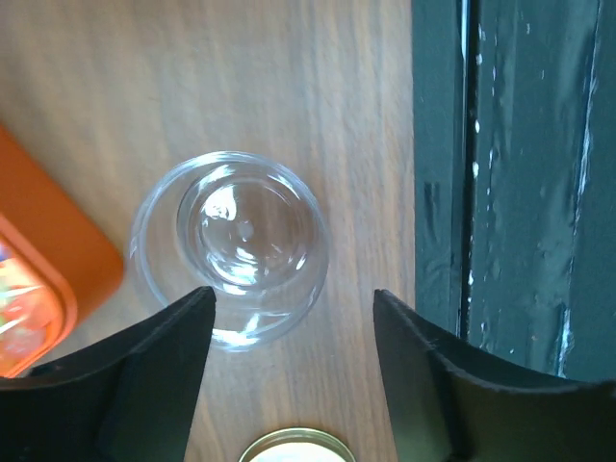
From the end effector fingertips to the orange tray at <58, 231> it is 12.3 centimetres.
